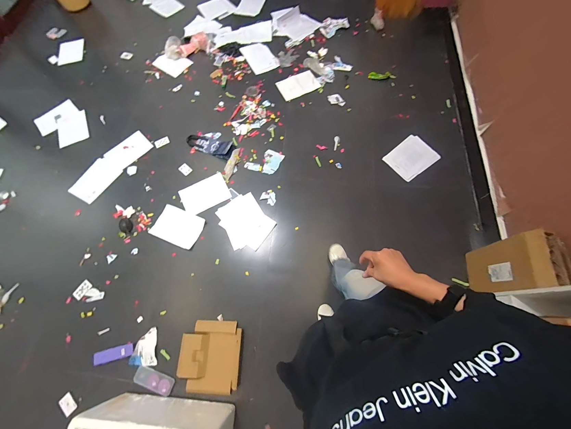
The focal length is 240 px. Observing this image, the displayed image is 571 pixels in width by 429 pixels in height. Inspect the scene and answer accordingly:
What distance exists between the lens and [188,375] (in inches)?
43.88

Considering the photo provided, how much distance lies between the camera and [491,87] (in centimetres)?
123.2

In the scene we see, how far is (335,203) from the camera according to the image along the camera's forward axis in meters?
1.40

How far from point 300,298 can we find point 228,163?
909mm

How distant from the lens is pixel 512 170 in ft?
3.60

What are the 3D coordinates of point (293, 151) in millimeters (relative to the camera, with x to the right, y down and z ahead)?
(53, -394, 1528)

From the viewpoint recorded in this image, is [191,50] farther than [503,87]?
Yes

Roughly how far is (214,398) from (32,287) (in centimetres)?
119.0

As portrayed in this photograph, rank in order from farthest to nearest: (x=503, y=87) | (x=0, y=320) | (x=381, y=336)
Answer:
(x=0, y=320) > (x=503, y=87) > (x=381, y=336)

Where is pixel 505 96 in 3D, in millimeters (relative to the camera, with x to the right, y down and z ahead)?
(1033, -552, 1137)

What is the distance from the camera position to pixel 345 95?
163.3 centimetres

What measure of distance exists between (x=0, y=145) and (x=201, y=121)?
4.524ft

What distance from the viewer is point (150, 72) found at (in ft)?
5.93

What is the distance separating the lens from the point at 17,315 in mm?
1274

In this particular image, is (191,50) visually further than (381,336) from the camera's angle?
Yes

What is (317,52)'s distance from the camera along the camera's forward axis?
1.75m

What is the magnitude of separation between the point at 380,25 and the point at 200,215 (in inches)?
70.86

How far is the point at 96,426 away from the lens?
84.1 cm

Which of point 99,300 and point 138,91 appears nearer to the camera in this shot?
point 99,300

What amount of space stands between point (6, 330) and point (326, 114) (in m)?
2.19

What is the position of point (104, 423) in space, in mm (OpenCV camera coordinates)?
(-629, 727, 844)

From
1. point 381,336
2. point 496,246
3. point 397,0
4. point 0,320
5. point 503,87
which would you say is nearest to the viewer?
point 381,336

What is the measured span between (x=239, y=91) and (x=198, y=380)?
1.73 m
